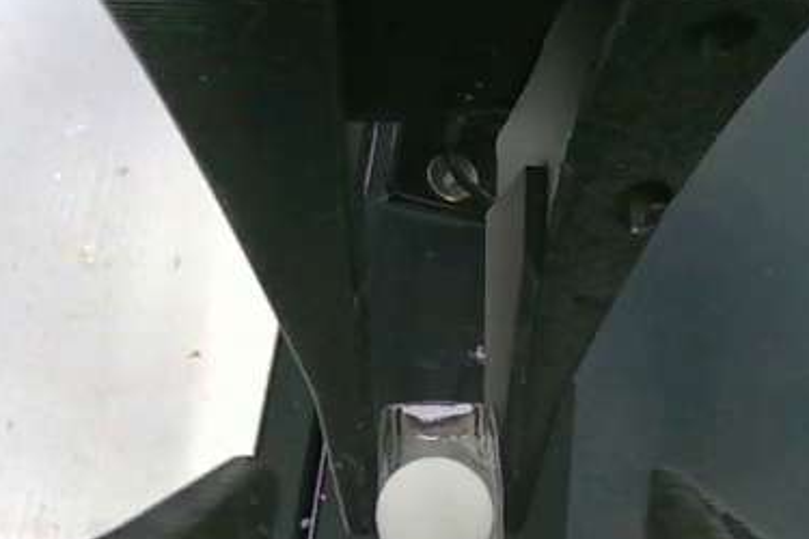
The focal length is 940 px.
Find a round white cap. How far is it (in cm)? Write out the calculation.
Pixel: (432, 496)
Opposite edges: (376, 515), (492, 515)
Apparent size = 492 - 376 = 116 px
Actual size ~ 1.5 cm
Depth = focal length * actual size / apparent size = 940 * 1.5 / 116 = 12.2 cm
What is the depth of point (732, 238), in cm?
60.3
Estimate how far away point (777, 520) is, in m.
0.55
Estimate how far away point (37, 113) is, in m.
0.48
